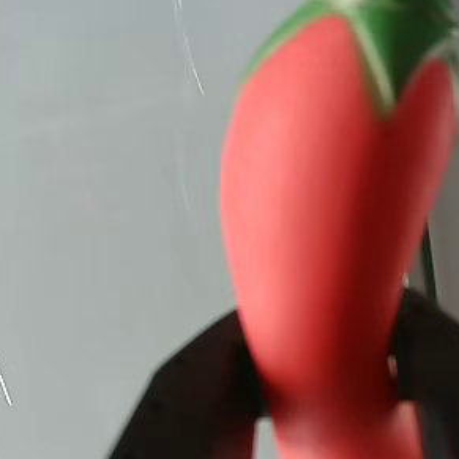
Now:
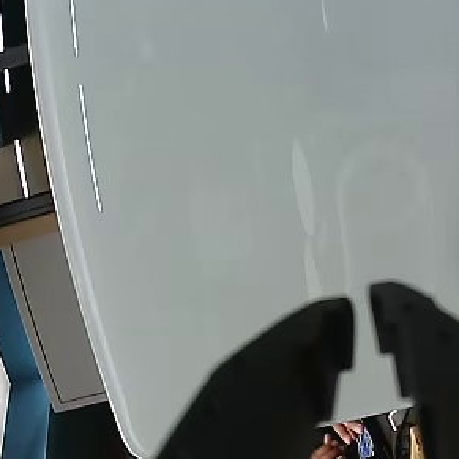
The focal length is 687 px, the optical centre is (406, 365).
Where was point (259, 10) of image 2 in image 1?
[125, 267]
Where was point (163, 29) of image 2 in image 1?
[32, 306]
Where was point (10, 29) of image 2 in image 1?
out of view
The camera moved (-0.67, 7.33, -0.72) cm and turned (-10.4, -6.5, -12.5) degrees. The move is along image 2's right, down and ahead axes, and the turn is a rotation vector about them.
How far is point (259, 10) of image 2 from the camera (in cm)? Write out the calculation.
In image 1: (125, 267)
Lens distortion: too large to triangulate
Estimated depth ≈ 38.7 cm
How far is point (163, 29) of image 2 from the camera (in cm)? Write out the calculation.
In image 1: (32, 306)
Lens distortion: too large to triangulate
Estimated depth ≈ 37.2 cm
